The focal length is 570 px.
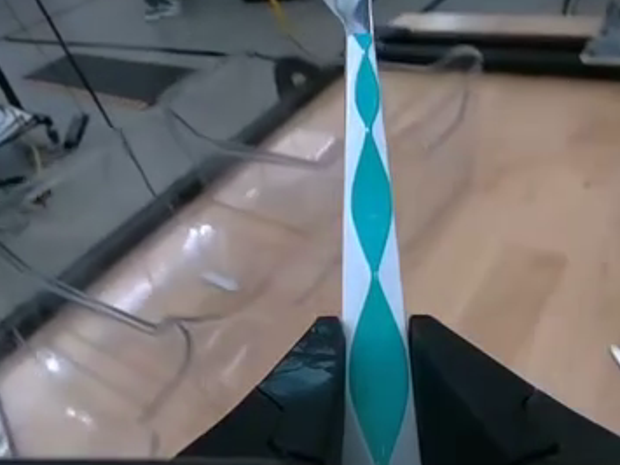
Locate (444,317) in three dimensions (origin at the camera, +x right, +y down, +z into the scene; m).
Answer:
(0.093, 0.059, 0.387)

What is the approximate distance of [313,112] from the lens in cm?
68.2

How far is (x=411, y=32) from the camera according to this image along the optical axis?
2.559ft

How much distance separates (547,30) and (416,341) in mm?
712

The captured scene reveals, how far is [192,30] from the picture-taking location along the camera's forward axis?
3849mm

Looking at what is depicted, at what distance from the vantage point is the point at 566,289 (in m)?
0.39

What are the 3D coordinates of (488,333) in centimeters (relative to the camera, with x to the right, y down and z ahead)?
(11.7, 6.6, 36.8)

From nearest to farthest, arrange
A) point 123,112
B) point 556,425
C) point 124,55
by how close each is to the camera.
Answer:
point 556,425 < point 123,112 < point 124,55

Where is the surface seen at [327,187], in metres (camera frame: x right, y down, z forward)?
(0.017, -0.042, 0.547)

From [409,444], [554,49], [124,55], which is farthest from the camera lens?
[124,55]

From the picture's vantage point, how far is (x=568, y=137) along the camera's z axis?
1.750ft

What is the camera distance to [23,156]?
9.029 feet

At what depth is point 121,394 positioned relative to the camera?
1.282 feet

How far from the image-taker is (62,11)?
16.450 feet

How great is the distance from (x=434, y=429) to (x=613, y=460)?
0.104ft

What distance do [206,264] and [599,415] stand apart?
318 millimetres

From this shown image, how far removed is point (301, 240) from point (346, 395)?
0.40 meters

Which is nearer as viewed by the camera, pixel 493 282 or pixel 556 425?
pixel 556 425

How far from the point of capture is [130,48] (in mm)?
3859

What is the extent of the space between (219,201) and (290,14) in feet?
11.23

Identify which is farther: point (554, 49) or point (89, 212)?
point (554, 49)

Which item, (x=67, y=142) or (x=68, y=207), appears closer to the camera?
(x=68, y=207)

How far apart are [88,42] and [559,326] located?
4401mm
